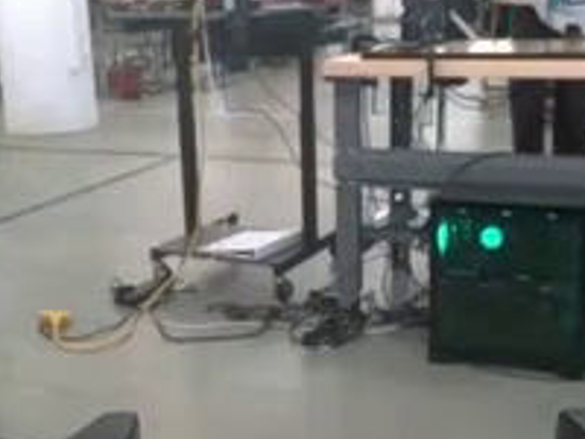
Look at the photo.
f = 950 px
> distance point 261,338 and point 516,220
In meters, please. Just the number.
0.87
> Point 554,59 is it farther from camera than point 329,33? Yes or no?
no
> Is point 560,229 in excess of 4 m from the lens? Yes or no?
no
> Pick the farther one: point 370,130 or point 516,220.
point 370,130
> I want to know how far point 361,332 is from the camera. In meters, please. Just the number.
3.04
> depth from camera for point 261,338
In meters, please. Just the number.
3.00
